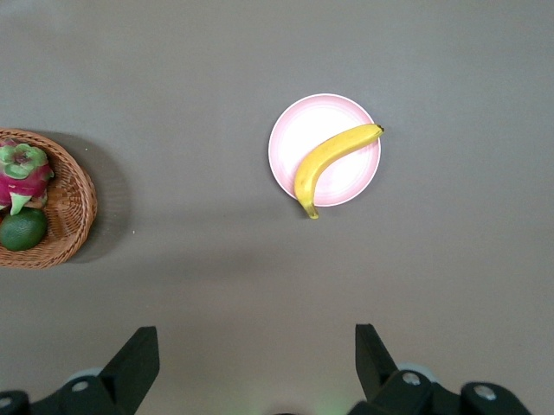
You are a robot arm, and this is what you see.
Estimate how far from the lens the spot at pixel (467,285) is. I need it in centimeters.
62.6 cm

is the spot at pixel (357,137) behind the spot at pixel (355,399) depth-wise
No

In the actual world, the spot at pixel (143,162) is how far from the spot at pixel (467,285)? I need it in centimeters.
64.9 cm

